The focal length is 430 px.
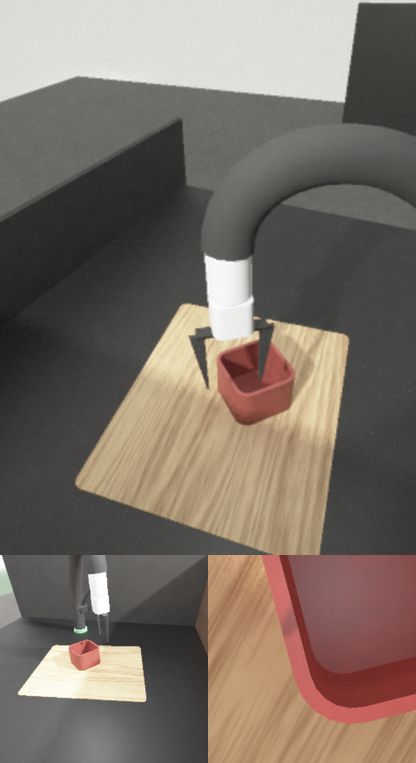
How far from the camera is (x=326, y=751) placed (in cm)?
27.2

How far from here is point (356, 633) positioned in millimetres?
257

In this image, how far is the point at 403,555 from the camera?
25.0cm

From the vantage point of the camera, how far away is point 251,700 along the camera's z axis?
267mm
